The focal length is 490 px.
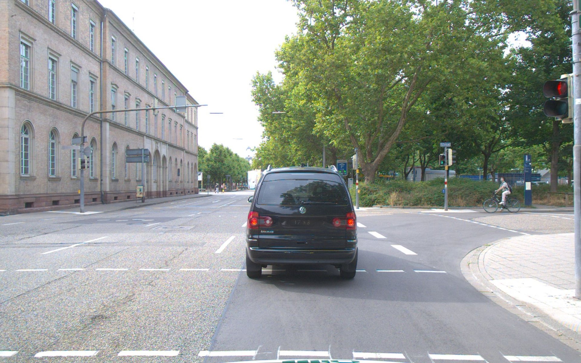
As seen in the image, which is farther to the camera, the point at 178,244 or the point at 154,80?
the point at 154,80

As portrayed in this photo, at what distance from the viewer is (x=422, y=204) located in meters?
28.3

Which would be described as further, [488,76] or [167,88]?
[167,88]

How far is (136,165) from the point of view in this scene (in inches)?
1714

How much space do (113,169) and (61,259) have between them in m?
30.7

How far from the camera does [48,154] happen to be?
2761 cm

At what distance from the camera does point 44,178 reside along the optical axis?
27.1 m

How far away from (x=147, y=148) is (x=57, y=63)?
18.9 metres

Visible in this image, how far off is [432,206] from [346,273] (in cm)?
2133

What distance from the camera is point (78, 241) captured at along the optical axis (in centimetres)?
1250

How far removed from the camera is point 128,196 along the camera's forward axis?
4102 centimetres

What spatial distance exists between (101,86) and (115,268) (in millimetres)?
30747

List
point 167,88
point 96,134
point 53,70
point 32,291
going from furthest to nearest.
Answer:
1. point 167,88
2. point 96,134
3. point 53,70
4. point 32,291

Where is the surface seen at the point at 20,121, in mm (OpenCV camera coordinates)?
(-13806, -2744, 24573)

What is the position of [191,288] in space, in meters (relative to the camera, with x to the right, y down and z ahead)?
(-1.46, 1.48, 6.90)

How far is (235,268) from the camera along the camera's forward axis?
8.50 meters

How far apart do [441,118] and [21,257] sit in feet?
111

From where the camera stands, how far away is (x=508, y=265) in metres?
8.87

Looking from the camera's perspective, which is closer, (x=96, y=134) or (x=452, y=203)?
(x=452, y=203)

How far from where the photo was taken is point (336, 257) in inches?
267

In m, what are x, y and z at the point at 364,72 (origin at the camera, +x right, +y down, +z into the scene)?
(4.01, -5.86, 28.24)

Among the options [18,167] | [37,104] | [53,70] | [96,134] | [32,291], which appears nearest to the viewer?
[32,291]

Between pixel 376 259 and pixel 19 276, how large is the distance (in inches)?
247
